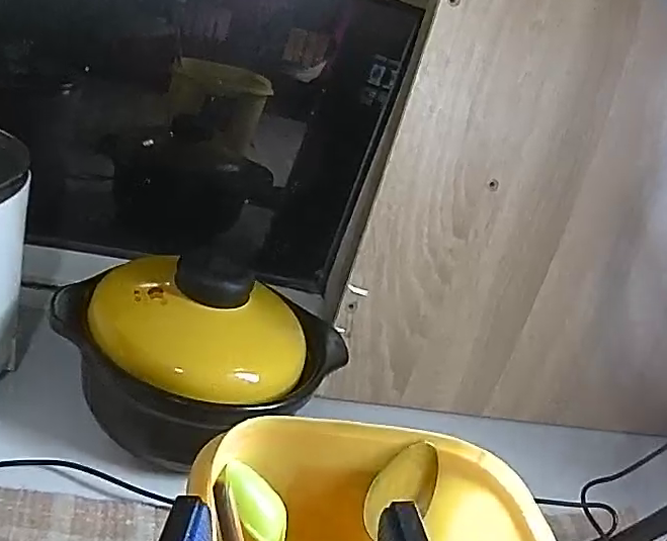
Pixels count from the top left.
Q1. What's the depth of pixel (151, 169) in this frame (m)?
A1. 0.513

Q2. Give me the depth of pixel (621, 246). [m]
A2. 0.525

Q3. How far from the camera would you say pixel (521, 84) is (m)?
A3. 0.442

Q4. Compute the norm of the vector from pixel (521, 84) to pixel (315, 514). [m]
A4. 0.343

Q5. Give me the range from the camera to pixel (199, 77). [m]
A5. 0.484

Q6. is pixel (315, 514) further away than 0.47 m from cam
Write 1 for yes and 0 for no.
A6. 0

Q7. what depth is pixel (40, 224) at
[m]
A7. 0.511

